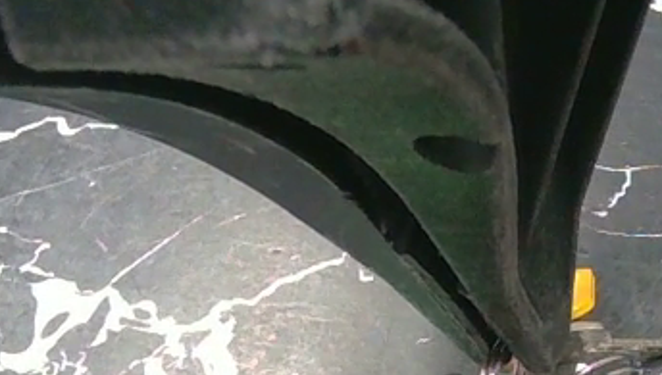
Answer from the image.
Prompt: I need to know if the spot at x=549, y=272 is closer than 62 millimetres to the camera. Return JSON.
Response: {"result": false}

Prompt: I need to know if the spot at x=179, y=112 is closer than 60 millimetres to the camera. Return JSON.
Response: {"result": false}

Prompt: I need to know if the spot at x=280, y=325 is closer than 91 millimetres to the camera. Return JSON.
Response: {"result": false}

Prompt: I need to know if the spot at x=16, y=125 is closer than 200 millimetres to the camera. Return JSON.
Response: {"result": false}

